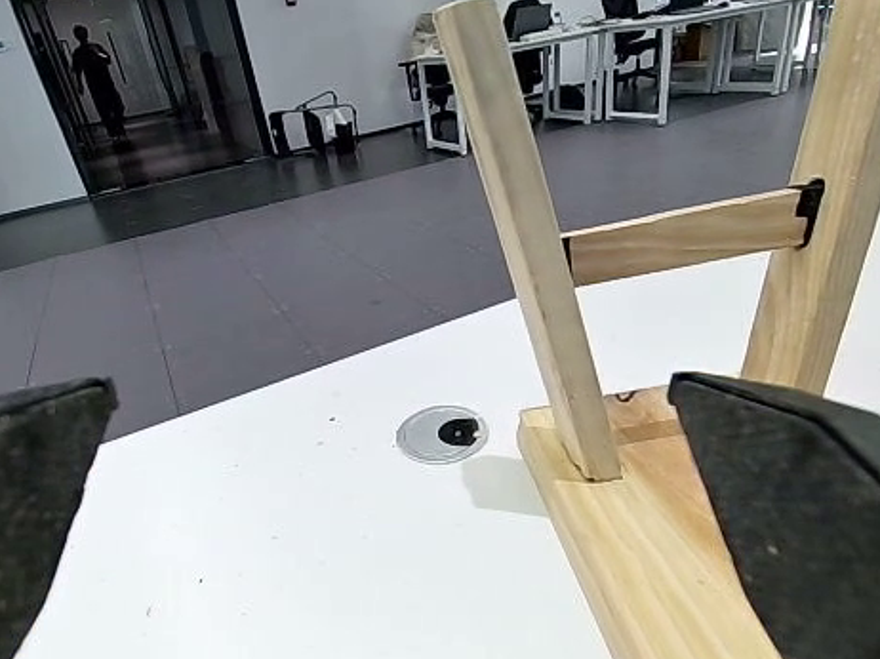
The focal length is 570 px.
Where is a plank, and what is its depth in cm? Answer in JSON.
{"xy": [467, 23], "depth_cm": 21.0}
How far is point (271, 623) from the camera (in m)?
0.28
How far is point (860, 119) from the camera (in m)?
0.23
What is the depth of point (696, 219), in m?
0.25
